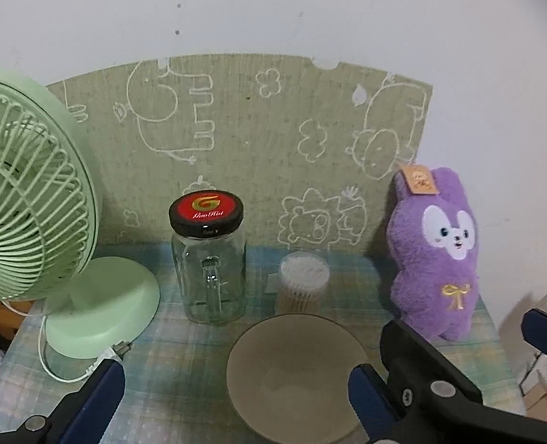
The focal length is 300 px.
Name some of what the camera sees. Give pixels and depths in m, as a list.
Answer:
- beige bowl (295, 380): 0.236 m
- purple plush rabbit (434, 253): 0.303 m
- red lid (207, 208): 0.273 m
- cotton-swab tub (302, 286): 0.293 m

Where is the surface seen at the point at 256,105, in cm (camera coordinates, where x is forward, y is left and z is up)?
(32.6, 1.6, 13.8)

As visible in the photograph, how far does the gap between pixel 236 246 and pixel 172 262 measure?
6.77 inches

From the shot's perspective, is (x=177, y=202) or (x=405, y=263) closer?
(x=177, y=202)

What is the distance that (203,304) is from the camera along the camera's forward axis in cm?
29.3

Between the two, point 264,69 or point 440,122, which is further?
point 440,122

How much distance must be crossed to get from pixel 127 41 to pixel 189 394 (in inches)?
15.75

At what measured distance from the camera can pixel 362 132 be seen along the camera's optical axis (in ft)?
1.127

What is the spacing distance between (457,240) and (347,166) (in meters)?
0.164

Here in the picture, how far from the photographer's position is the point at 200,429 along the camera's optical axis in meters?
0.215

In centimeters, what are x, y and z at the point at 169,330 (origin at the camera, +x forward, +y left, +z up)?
(30.9, 12.0, -12.5)

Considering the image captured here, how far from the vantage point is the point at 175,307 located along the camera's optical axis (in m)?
0.340

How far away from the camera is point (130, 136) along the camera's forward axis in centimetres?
33.6

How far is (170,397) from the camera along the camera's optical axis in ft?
0.785

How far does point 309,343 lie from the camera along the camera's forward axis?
0.252m

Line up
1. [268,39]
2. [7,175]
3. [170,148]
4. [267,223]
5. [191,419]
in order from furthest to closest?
[267,223] > [170,148] > [268,39] > [191,419] > [7,175]

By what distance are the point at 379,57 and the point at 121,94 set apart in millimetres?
305

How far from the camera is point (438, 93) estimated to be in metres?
0.308
